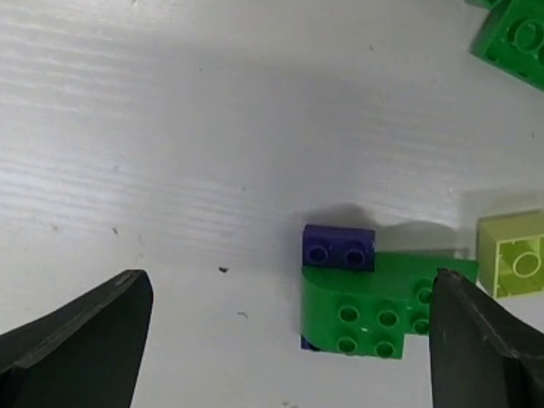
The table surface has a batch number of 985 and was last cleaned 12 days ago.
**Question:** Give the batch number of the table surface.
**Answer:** The batch number of the table surface is 985.

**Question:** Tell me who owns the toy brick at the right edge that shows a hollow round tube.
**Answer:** I can't tell from the photo who owns that brick.

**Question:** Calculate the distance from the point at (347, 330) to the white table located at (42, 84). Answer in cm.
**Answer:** About 15.7cm.

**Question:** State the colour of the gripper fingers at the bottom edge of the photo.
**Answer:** The gripper fingers are black.

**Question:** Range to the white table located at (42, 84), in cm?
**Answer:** It's about 22.7cm away.

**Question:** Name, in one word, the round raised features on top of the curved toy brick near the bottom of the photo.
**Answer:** Studs

